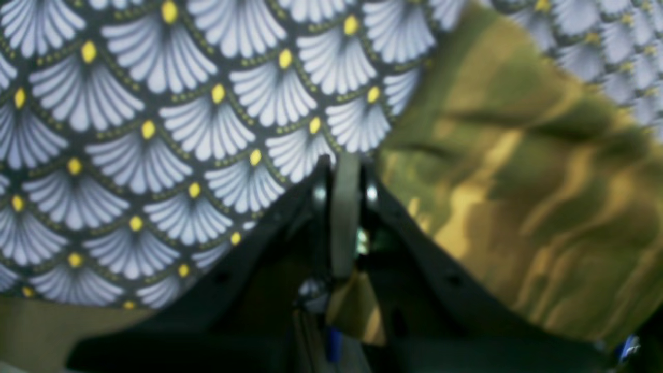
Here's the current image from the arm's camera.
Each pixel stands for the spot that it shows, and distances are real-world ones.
Question: How far are pixel x=193, y=327 and pixel x=105, y=220 from each other?
Answer: 9.0 cm

Question: How far into the scene is pixel x=371, y=24, counting from the camera?
Answer: 10.8 cm

Question: Looking at this photo, what's the depth of pixel x=405, y=219?
Answer: 8.3 cm

